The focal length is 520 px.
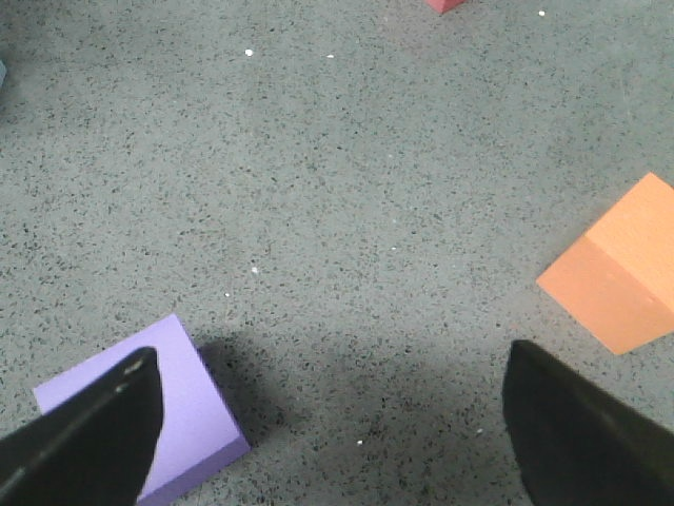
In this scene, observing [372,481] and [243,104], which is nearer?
[372,481]

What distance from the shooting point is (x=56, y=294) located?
0.932ft

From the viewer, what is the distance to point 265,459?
0.841ft

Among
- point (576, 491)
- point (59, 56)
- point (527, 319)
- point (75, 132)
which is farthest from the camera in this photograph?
point (59, 56)

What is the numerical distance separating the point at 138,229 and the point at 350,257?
0.125 metres

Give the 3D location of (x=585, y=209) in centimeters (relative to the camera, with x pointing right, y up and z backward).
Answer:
(16.1, 2.0, -33.5)

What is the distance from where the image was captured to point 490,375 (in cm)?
28.3

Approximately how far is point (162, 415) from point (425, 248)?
0.222m

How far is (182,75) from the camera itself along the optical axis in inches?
14.11

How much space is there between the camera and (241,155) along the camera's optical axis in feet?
1.093

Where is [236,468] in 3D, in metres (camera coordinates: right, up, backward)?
(-0.047, -0.110, -0.254)

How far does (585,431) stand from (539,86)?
0.344 meters

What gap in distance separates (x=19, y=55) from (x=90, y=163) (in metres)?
0.106

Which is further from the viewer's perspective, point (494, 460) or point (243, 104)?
point (243, 104)

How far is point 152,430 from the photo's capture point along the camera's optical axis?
0.109 m

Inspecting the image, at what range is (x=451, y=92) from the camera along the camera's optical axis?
37.1 cm

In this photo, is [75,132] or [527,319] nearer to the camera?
[527,319]

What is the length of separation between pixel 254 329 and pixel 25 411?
117mm

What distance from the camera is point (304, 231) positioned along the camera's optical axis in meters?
0.313

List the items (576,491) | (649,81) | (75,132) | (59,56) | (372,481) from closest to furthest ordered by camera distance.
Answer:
(576,491), (372,481), (75,132), (59,56), (649,81)

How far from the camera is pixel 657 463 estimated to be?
0.233 feet

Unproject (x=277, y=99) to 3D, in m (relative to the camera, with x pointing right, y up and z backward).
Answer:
(-0.038, 0.096, -0.355)

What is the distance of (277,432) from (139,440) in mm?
170
